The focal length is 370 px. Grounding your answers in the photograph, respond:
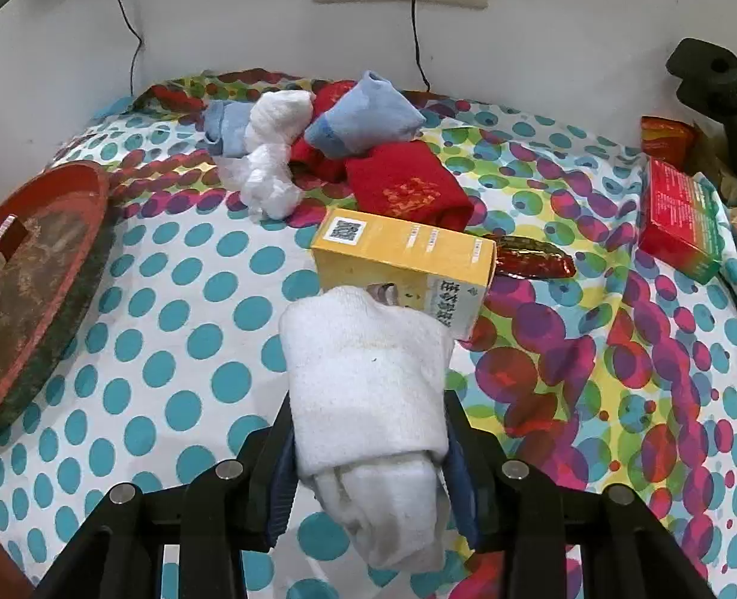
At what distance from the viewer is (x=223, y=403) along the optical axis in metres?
0.18

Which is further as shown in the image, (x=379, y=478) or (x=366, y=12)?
(x=366, y=12)

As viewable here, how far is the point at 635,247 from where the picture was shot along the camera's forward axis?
0.23 m

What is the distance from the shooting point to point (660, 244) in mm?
212

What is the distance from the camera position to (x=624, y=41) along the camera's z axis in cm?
22.3

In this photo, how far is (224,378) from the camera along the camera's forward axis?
7.58 inches

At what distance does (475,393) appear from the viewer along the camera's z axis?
7.05 inches

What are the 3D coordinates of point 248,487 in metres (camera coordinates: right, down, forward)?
(-0.027, 0.042, 0.073)

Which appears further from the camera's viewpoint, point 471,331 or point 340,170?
point 340,170

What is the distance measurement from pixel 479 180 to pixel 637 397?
0.20 m

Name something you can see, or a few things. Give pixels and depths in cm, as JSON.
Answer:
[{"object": "yellow box", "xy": [403, 264], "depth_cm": 16.5}, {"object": "polka-dot cloth", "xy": [181, 330], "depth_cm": 21.2}, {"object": "rolled white sock", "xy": [367, 378], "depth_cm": 9.0}]

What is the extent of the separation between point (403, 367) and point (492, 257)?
0.317 ft

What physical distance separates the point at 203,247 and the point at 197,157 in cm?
13.7

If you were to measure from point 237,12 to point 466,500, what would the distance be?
464mm

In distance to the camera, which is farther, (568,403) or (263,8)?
(263,8)

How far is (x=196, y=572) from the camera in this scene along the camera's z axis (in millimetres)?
44

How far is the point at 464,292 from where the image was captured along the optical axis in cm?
16.4

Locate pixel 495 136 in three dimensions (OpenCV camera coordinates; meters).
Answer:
(0.113, -0.146, 0.292)
